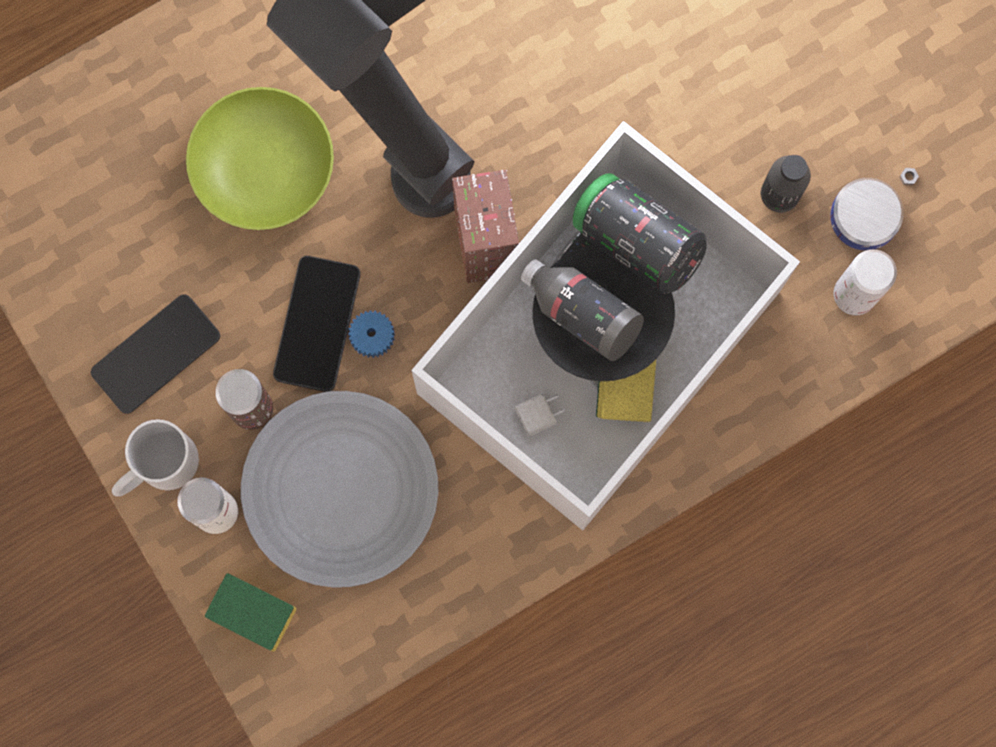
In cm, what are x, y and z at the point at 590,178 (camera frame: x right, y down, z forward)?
(10.8, -22.8, 239.9)

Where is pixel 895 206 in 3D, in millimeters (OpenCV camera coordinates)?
(483, -203, 2489)

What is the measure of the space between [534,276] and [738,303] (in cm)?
27.7

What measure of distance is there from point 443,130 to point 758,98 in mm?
409

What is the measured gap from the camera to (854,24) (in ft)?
8.412

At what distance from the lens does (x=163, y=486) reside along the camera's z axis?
2.431 metres

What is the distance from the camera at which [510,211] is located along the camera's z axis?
7.707 feet

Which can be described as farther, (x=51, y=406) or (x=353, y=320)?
(x=51, y=406)

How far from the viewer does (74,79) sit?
255.1 cm

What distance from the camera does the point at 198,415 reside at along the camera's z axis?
248.1cm

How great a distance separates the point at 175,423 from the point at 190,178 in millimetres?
298

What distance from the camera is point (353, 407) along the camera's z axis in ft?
8.089

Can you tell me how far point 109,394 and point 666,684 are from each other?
112.2cm

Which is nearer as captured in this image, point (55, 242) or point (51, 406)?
point (55, 242)

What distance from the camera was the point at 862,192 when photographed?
2.492 meters

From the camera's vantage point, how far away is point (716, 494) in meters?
3.242

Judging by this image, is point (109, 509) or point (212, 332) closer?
point (212, 332)

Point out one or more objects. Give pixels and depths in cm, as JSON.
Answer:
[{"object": "nut", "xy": [910, 172], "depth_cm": 252.6}, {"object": "plug", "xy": [537, 414], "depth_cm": 246.2}]
